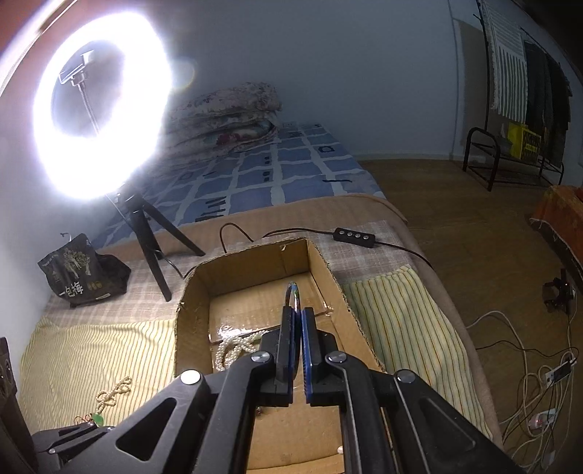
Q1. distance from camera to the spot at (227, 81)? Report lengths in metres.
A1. around 1.069 m

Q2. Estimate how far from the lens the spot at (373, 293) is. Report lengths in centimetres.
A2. around 27.6 cm

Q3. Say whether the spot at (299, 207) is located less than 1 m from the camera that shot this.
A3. yes

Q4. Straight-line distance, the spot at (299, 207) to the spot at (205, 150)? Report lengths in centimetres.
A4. around 72.6 cm

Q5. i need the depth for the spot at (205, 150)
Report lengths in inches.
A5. around 36.1 in

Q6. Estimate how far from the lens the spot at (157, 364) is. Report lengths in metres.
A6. around 0.238 m

